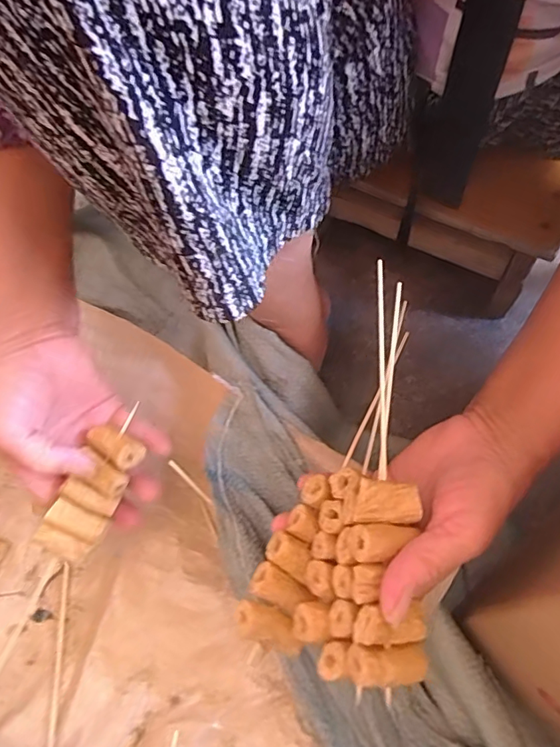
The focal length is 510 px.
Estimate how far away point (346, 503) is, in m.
0.278
